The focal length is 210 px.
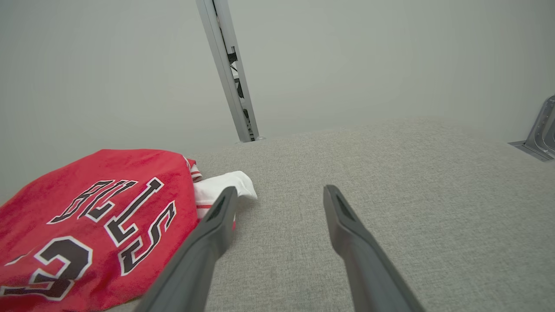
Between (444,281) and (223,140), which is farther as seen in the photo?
(223,140)

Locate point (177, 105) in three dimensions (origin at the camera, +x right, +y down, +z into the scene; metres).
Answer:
(-0.291, -0.197, 0.622)

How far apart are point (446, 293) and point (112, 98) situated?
80.1 cm

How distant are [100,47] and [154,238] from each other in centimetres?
62.0

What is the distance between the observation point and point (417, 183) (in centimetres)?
23.4

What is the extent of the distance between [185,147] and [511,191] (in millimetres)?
729

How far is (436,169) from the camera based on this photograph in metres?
0.25

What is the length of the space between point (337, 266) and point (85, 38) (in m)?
0.76

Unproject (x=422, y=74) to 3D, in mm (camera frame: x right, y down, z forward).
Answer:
(419, -283, 608)

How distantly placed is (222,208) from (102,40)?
2.291ft

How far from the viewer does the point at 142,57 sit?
551mm

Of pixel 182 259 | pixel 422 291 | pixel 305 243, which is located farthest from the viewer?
pixel 305 243

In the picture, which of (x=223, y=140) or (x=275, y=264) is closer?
(x=275, y=264)

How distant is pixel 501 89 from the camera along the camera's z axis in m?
0.63

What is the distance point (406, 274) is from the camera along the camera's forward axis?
0.513 ft

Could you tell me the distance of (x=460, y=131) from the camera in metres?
0.32

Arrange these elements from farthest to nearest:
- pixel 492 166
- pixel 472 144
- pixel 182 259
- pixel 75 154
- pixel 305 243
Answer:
1. pixel 75 154
2. pixel 472 144
3. pixel 492 166
4. pixel 305 243
5. pixel 182 259

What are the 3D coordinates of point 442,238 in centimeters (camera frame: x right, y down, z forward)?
(13.8, 5.6, 17.5)

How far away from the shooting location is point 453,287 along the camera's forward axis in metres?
0.14

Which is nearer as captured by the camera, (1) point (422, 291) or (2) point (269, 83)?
(1) point (422, 291)

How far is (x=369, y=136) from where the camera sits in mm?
348

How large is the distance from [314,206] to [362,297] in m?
0.16

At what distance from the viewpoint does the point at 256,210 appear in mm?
231
